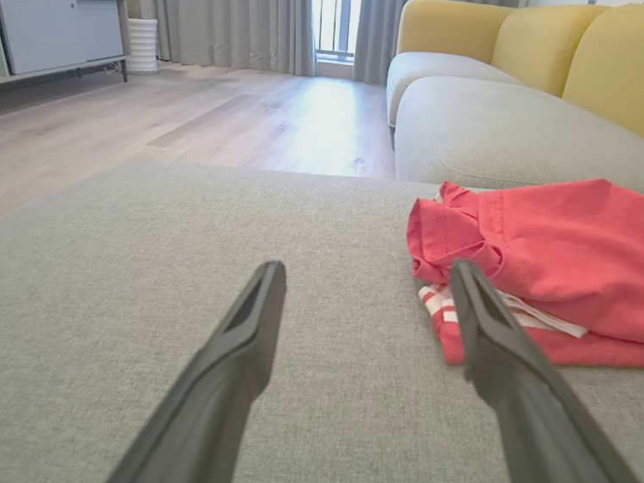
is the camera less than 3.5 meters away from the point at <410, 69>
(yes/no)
yes
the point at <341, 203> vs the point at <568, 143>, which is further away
the point at <568, 143>
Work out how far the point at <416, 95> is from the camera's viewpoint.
about 1.28 meters
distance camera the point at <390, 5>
about 3.28 meters
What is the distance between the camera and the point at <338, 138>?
about 1.98 meters
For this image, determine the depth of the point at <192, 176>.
about 0.46 meters
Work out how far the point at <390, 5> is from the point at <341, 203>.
about 3.46 meters
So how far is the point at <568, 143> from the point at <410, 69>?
about 1.21 meters
